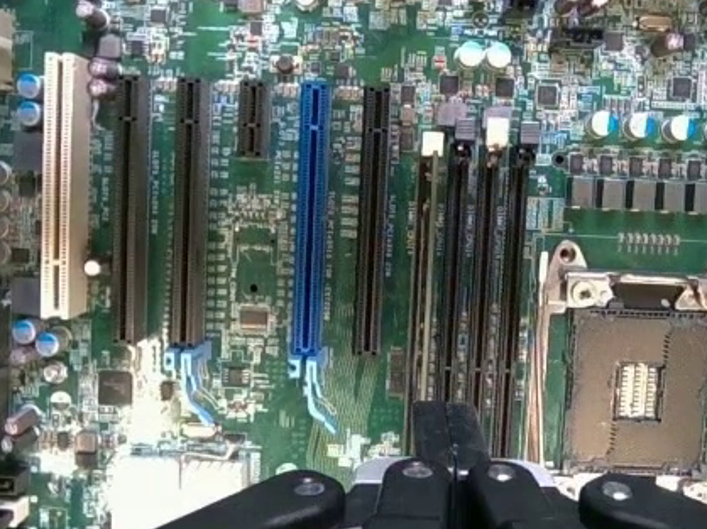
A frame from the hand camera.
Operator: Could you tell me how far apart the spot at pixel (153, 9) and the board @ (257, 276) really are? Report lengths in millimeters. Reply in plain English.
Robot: That's roughly 96 millimeters.
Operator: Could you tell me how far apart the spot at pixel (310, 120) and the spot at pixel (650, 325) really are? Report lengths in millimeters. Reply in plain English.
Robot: That's roughly 135 millimeters.
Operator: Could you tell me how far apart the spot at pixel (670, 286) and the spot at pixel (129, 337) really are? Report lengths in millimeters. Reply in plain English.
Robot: That's roughly 182 millimeters.
